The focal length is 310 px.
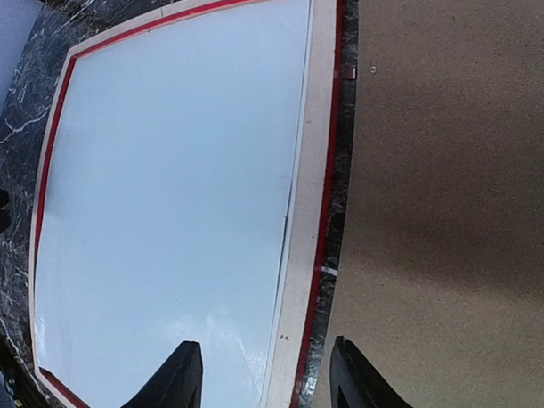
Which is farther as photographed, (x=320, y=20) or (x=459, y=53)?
(x=320, y=20)

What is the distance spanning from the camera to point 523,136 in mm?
132

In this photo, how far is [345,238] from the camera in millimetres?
170

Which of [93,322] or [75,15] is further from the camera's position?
[75,15]

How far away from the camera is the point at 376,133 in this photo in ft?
0.552

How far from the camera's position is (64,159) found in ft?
0.968

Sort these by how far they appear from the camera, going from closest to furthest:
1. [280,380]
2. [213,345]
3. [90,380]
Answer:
[280,380]
[213,345]
[90,380]

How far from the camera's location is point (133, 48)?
264mm

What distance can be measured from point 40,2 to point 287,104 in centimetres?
72.7

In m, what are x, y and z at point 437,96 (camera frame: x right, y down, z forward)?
(0.098, -0.063, 0.155)

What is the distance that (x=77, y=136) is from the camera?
28.7cm

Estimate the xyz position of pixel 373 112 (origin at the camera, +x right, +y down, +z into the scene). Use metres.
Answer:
(0.061, -0.054, 0.170)

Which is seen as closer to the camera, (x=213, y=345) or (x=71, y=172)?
(x=213, y=345)

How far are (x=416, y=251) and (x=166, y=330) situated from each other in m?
0.189

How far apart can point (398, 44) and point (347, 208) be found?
11.1cm

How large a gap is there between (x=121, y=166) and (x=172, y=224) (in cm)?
8.3

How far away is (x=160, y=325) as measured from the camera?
0.718ft

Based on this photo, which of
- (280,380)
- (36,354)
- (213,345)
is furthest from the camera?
(36,354)

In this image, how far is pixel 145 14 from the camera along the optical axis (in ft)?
0.830

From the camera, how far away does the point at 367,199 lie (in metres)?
0.167

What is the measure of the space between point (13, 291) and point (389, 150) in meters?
0.531

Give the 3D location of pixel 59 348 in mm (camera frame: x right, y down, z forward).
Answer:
(-252, 173, 273)

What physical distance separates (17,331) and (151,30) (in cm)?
48.1
